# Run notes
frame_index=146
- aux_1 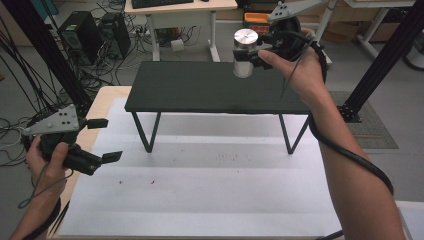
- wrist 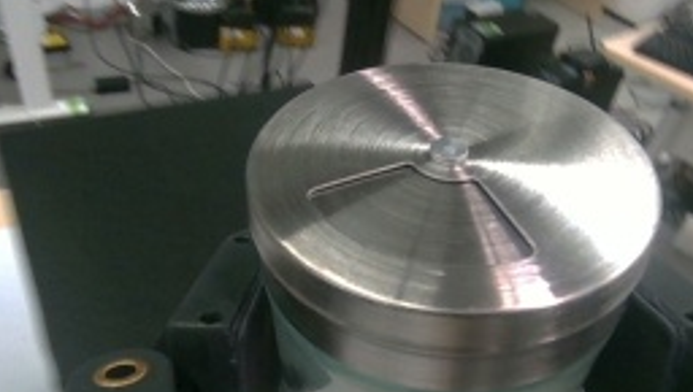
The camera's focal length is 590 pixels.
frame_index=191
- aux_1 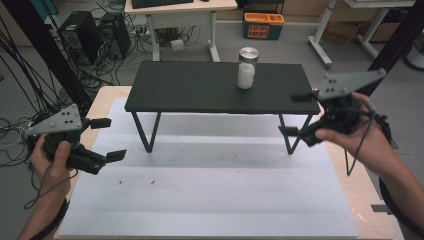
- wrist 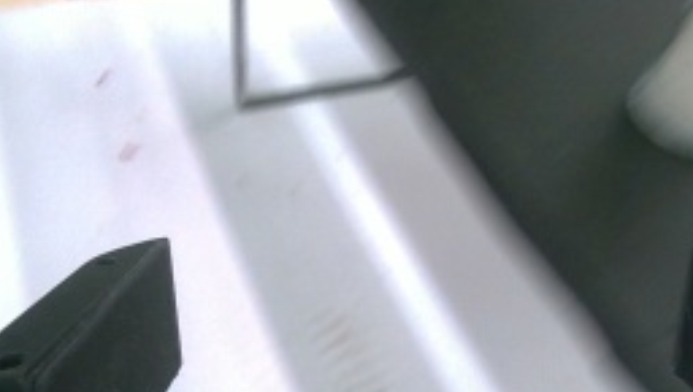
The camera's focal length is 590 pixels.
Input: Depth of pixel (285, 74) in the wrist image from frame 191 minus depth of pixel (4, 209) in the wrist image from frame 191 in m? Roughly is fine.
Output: 0.14 meters
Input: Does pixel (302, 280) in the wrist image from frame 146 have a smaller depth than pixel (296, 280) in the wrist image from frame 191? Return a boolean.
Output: true
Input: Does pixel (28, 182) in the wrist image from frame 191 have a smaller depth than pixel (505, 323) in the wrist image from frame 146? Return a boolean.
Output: false
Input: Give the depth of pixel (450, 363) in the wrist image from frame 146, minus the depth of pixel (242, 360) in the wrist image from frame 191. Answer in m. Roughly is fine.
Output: -0.29 meters
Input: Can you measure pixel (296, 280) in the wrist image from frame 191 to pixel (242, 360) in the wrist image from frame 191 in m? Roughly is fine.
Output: 0.07 meters
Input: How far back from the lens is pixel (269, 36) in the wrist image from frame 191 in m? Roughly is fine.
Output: 0.58 meters
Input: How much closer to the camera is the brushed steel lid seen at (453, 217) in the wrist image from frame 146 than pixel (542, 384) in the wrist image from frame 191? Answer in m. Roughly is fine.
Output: 0.30 meters
